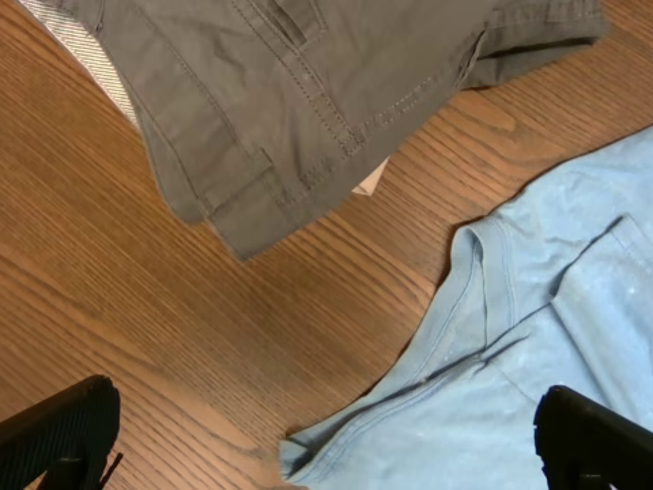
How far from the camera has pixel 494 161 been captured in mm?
294

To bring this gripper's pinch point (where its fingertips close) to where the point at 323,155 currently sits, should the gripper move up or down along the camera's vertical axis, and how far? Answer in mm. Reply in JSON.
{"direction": "up", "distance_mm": 82}

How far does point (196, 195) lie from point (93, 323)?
148mm

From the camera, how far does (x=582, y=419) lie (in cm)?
7.9

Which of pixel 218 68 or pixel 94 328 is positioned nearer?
pixel 218 68

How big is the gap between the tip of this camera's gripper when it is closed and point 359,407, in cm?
21.7

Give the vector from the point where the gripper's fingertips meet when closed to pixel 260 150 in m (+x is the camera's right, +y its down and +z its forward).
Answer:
(-0.036, -0.085, 0.145)

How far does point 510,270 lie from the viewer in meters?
0.29

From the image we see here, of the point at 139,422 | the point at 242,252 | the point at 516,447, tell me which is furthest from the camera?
the point at 139,422

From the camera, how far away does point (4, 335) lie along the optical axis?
0.33 metres

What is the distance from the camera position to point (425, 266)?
29.6 centimetres

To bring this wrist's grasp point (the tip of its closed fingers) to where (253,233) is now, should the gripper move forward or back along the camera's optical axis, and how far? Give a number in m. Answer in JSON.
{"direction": "forward", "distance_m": 0.151}

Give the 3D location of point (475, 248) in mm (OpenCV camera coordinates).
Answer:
(98, 2, 290)

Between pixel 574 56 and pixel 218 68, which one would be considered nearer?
pixel 218 68

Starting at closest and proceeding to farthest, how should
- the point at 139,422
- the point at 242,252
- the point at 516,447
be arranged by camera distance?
the point at 242,252 → the point at 516,447 → the point at 139,422

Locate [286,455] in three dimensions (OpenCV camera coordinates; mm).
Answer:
(-27, 143, 300)

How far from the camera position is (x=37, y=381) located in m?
0.32

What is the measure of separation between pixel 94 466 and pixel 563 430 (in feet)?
0.30

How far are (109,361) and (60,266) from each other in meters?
0.08

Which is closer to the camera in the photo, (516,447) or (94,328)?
(516,447)

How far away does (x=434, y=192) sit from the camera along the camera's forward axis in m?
0.30

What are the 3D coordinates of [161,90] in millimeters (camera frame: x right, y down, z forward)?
(-96, -90, 257)

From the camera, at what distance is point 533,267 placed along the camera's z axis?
0.944 ft

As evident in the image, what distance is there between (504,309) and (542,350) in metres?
0.04

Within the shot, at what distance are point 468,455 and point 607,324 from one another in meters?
0.12

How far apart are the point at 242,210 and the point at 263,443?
0.548ft

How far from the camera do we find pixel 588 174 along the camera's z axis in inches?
11.23
